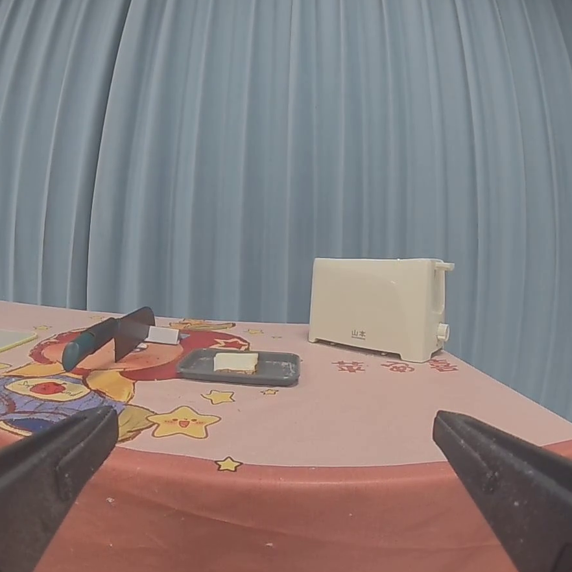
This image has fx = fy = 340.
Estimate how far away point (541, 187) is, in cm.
126.6
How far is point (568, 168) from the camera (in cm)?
125.7
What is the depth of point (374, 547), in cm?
19.3
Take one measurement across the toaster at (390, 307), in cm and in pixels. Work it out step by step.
Actual size ≈ 23.3 cm
Opposite edges: (310, 302), (444, 311)
Size in the image = √((444 - 310)² + (311 - 302)²) = 134 px
